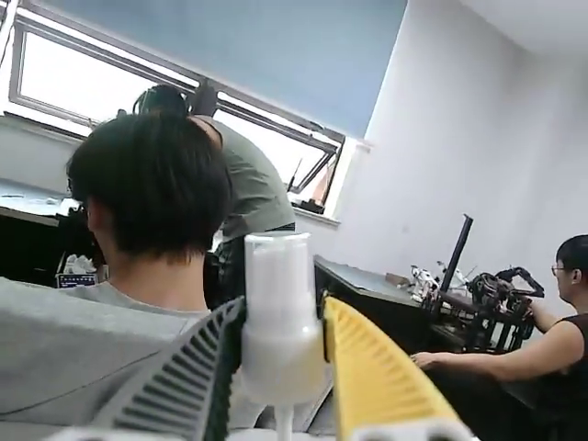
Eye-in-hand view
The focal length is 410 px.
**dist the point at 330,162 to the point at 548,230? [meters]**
1.53 m

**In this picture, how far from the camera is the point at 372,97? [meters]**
2.38 m

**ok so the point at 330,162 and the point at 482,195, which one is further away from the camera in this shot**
the point at 482,195

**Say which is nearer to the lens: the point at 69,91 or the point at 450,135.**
the point at 69,91

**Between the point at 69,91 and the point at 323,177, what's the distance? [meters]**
1.39 m

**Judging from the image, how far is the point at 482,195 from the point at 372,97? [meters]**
1.16 m

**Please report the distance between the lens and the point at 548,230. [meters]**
2.75 m

